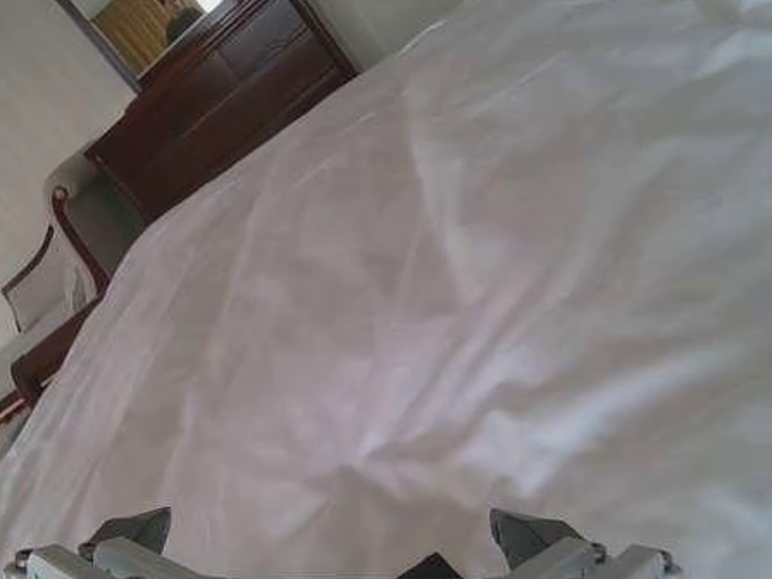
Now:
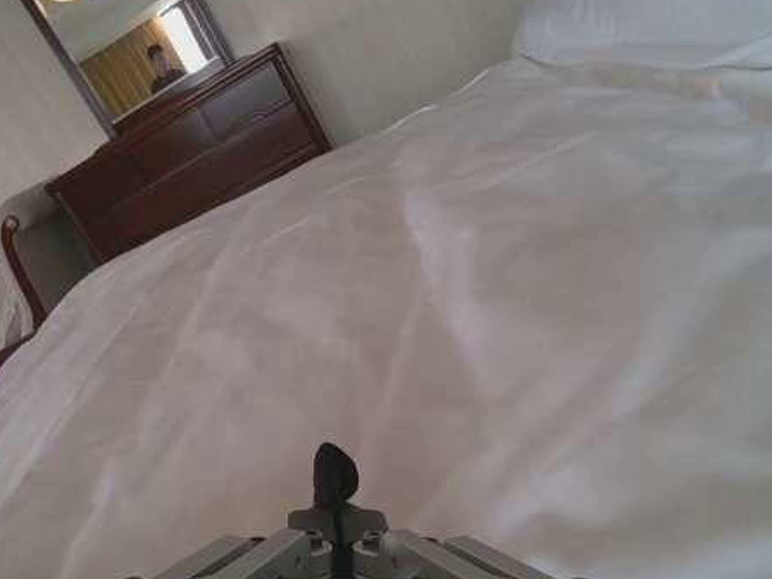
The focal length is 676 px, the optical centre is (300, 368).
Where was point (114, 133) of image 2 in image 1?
[140, 88]
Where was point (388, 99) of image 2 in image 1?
[406, 5]
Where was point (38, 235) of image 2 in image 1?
[86, 201]
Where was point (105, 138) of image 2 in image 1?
[133, 95]
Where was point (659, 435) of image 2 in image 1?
[583, 317]
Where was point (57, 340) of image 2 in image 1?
[126, 298]
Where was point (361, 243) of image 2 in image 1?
[375, 180]
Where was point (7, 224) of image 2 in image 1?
[56, 195]
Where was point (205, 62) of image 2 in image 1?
out of view
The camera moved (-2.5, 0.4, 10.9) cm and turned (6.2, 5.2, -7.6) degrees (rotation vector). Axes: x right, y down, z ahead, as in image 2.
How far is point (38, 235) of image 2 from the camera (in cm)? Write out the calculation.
Match in image 1: (86, 201)
Lens distortion: small
Corrected for the turn = (86, 201) rotated by (-6.2, -5.2, 7.6) degrees = (42, 242)
Disparity in y = 242 - 235 = 7 px, too small to triangulate
Depth by eye: about 288.6 cm
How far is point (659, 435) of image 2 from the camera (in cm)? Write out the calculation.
Match in image 1: (583, 317)
Lens distortion: small
Corrected for the turn = (583, 317) rotated by (-6.2, -5.2, 7.6) degrees = (513, 423)
Disparity in x = 513 - 659 = -146 px
Pixels from centre = 513 - 300 = 213 px
Depth = (focal length * move right - pixels from centre * move ahead) / disparity = (676 * (-2.5) - 213 * 10.9) / (-146) = (-1690 - 2321.7) / (-146) = -4011.7 / (-146) = 27.5 cm
